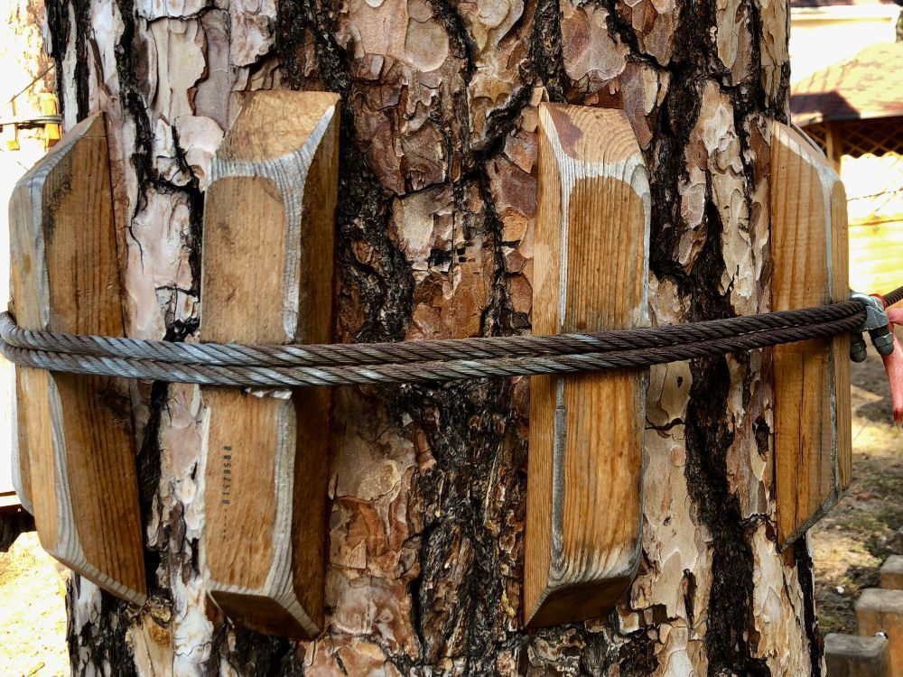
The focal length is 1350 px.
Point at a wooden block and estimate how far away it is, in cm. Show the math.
Location: (268, 308)
Opposite edges: (264, 628), (277, 91)
Apparent size = sqrt((277 - 264)^2 + (628 - 91)^2) = 537 px
Real size: about 29.5 cm
Depth = focal length * real size / apparent size = 1350 * 29.5 / 537 = 74.2 cm
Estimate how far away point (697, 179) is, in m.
0.834
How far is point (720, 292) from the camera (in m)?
0.851
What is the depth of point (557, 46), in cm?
78.4
